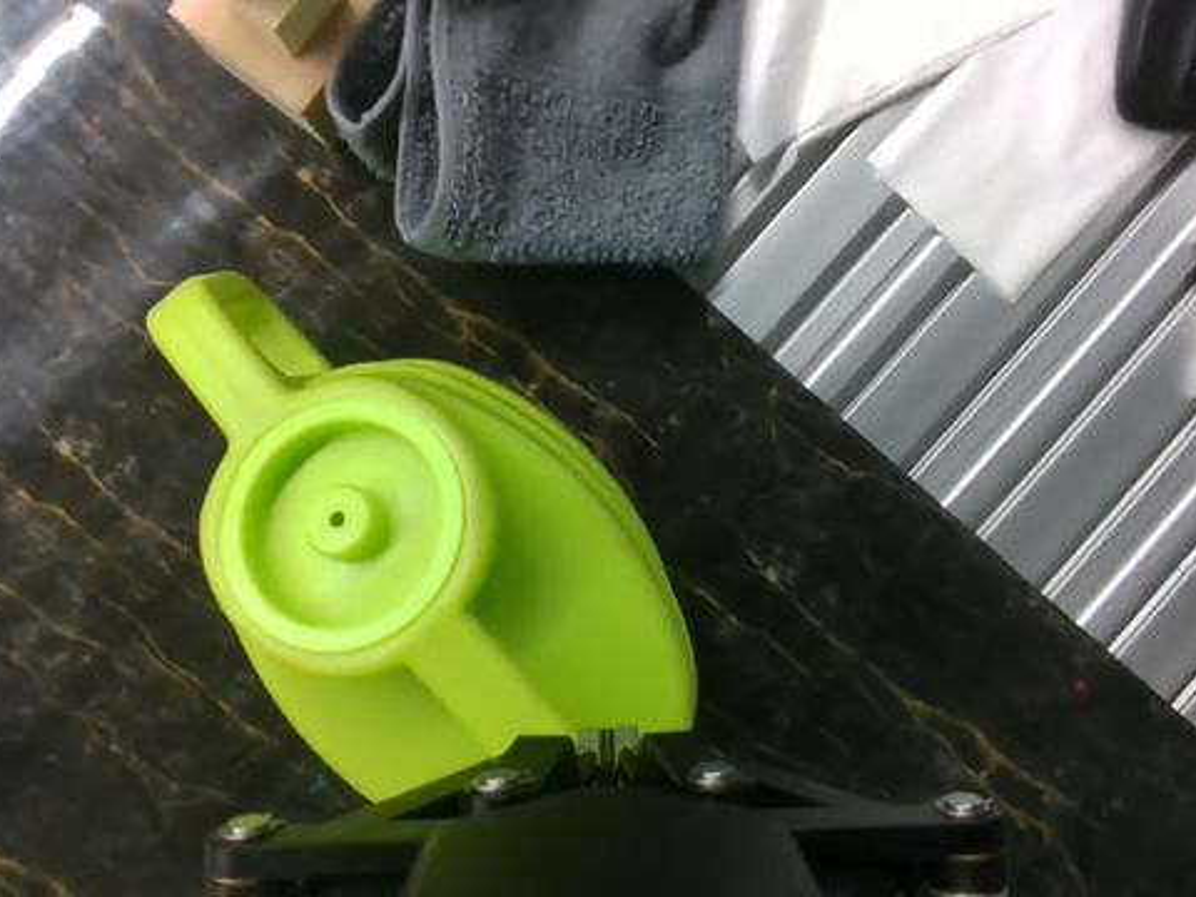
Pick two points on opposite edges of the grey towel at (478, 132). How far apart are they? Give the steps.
Real size ≈ 15.2 cm
Edges: (342, 132), (731, 132)
Size in pixels = 731 - 342 = 389 px
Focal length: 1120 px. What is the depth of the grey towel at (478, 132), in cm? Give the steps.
Depth = focal length · real size / size in pixels = 1120 · 15.2 / 389 = 43.8 cm
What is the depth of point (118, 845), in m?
0.461
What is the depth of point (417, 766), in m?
0.329
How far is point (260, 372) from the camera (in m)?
0.320
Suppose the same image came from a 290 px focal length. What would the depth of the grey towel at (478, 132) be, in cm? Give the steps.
Depth = focal length · real size / size in pixels = 290 · 15.2 / 389 = 11.3 cm
